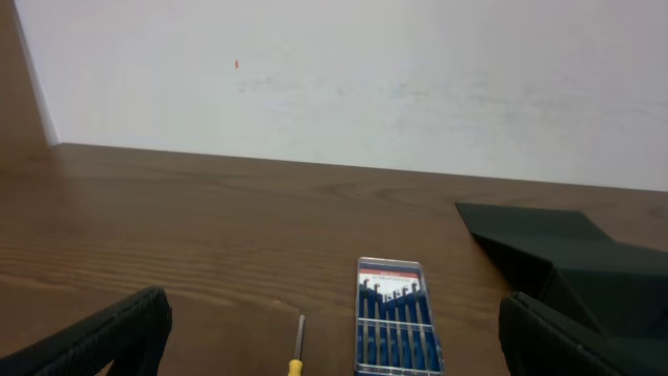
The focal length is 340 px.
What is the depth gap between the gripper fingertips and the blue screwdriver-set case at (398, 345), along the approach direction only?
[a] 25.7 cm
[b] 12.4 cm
[b]
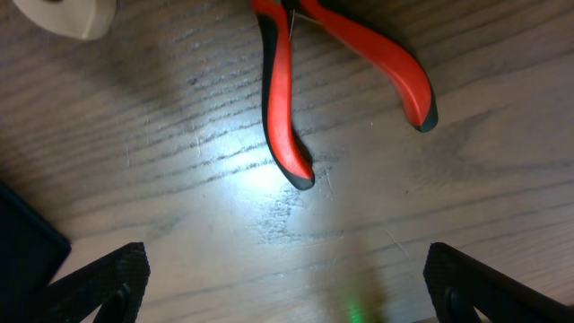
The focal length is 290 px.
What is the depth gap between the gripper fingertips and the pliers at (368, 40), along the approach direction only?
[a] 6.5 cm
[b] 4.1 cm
[b]
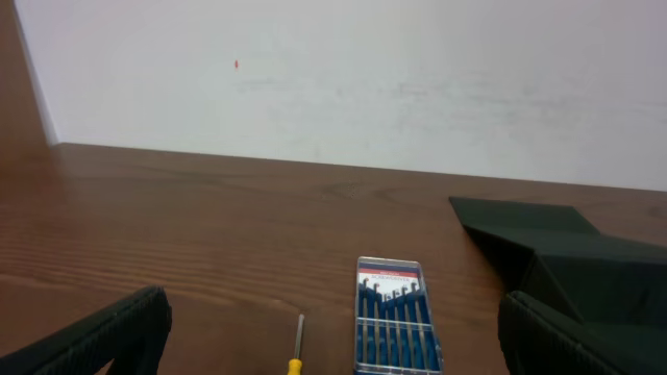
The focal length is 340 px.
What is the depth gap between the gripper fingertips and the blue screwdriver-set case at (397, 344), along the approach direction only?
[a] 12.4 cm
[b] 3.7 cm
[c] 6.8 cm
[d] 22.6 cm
[a]
